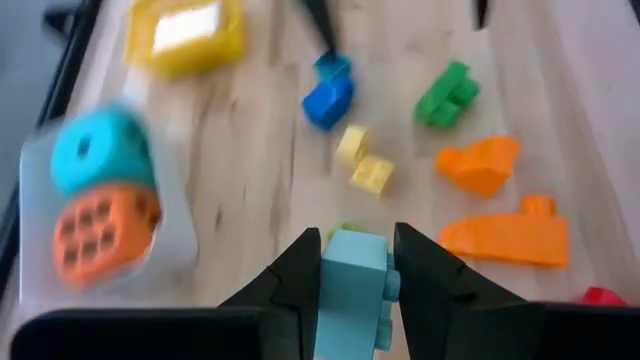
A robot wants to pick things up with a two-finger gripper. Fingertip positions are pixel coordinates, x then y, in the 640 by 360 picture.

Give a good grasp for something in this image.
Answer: [[480, 128], [480, 207]]

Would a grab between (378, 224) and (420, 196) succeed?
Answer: No

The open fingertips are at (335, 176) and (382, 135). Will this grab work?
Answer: Yes

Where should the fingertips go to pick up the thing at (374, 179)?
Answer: [[341, 183], [384, 153]]

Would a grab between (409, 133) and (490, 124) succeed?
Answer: No

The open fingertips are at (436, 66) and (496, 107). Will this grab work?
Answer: Yes

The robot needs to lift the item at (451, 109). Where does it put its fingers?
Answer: [[406, 108], [483, 97]]

